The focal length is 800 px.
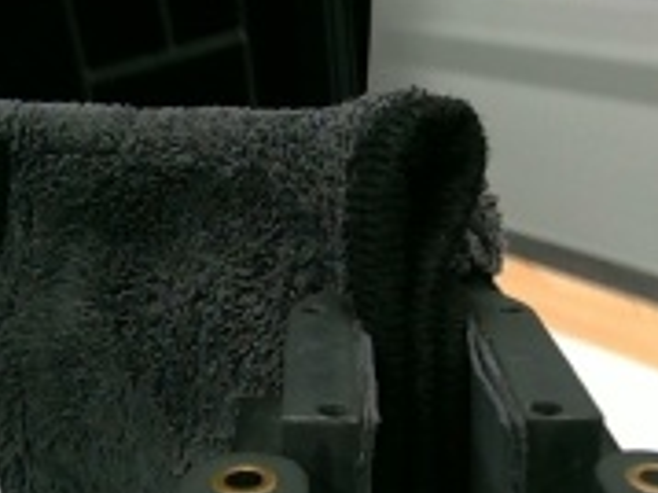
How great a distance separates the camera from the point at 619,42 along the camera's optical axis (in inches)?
57.21

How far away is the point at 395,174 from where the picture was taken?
0.095m

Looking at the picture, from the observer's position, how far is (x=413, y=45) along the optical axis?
5.839 feet

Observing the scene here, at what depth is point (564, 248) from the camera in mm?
1699

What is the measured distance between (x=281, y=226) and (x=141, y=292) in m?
0.044

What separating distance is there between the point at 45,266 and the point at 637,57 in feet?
4.761

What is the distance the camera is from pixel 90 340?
0.163 m

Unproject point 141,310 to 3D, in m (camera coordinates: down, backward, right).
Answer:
(0.012, -0.153, -0.036)

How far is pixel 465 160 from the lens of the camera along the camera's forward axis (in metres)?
0.100

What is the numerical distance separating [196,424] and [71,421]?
43mm

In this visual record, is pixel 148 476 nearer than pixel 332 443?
No

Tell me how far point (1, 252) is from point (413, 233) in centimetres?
10.9

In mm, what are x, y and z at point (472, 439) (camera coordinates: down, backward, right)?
(22, -91, 17)

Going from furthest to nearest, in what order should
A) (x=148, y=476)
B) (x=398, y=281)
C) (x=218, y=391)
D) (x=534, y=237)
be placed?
(x=534, y=237)
(x=148, y=476)
(x=218, y=391)
(x=398, y=281)

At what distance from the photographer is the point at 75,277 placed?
0.164m

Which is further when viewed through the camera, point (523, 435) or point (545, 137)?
point (545, 137)

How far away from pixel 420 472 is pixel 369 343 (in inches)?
0.64

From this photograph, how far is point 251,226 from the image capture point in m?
0.128

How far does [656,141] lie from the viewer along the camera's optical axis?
57.75 inches

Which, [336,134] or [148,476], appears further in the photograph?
[148,476]

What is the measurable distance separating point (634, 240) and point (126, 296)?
5.103 ft

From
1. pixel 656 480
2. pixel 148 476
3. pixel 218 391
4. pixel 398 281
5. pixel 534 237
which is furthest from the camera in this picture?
pixel 534 237

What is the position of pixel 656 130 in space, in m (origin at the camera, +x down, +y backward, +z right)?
(-0.209, -1.459, 0.594)
